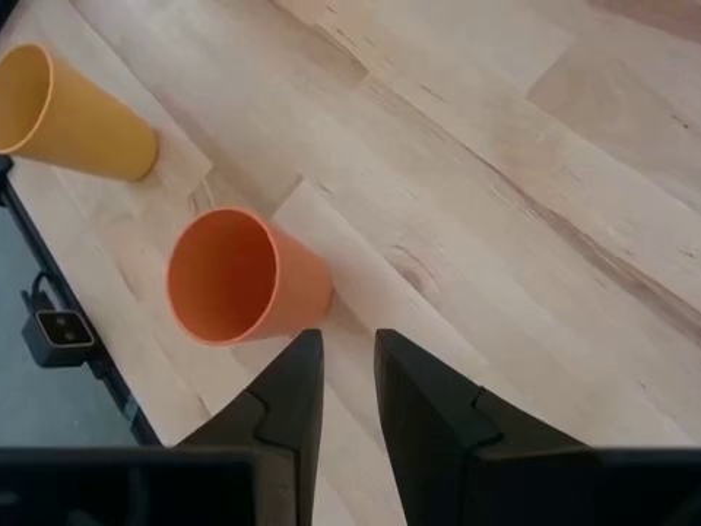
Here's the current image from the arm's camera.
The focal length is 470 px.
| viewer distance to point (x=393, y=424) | 9 centimeters |
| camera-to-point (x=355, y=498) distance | 32 centimeters |
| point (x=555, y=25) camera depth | 32 centimeters |
